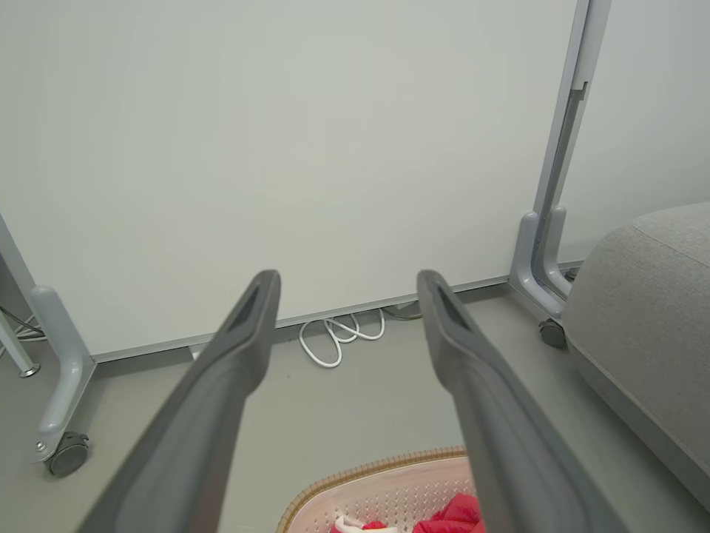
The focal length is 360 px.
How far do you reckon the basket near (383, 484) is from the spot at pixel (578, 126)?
Roughly 74.4cm.

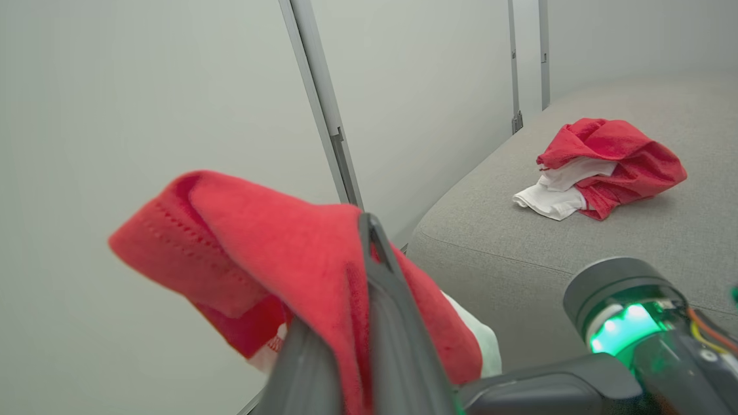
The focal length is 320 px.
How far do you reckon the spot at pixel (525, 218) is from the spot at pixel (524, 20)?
Roughly 125.7cm.

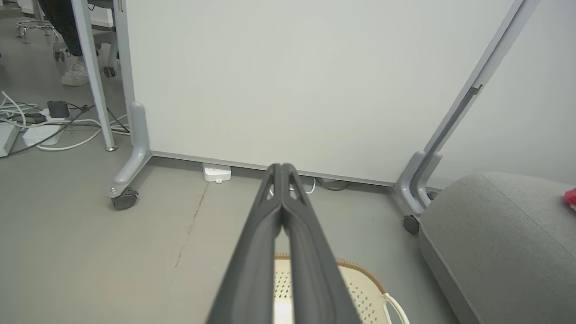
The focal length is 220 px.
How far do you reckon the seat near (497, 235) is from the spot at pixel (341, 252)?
Roughly 37.2cm.

